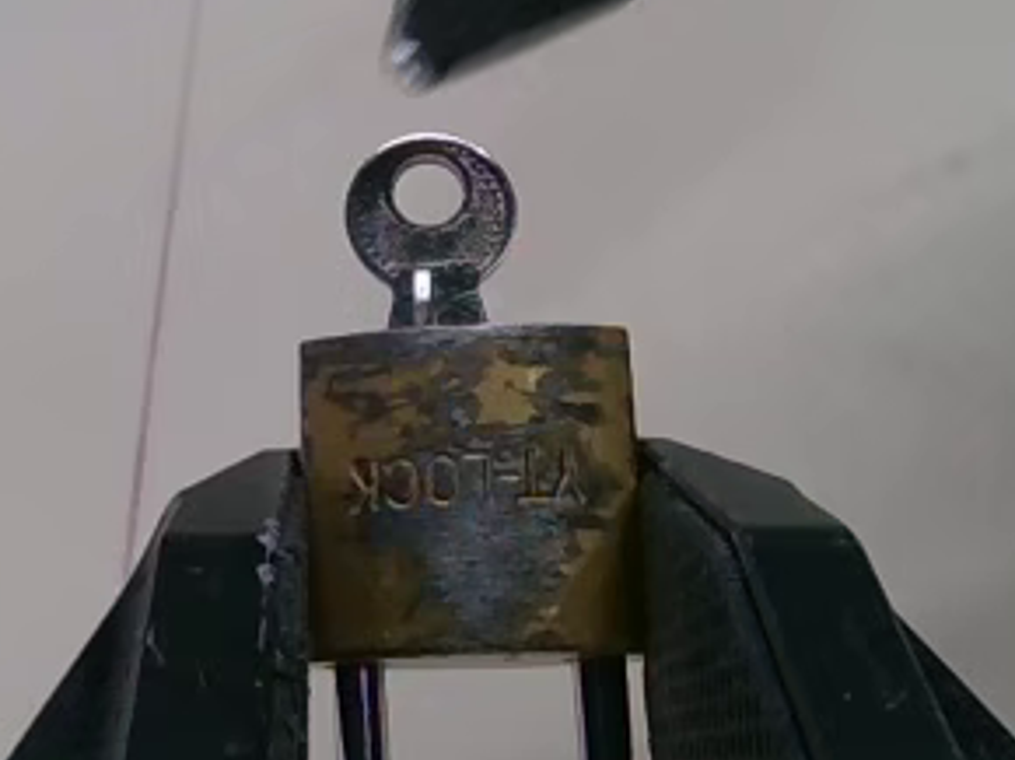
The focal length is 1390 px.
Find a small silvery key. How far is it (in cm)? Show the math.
Pixel: (421, 222)
Opposite edges: (348, 229), (512, 229)
Span in pixels = 512 - 348 = 164 px
Physical span ≈ 1.2 cm
Depth = focal length * physical span / span in pixels = 1390 * 1.2 / 164 = 10.2 cm
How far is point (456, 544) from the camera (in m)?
0.095
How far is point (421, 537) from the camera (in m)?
0.095
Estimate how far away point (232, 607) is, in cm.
7.4
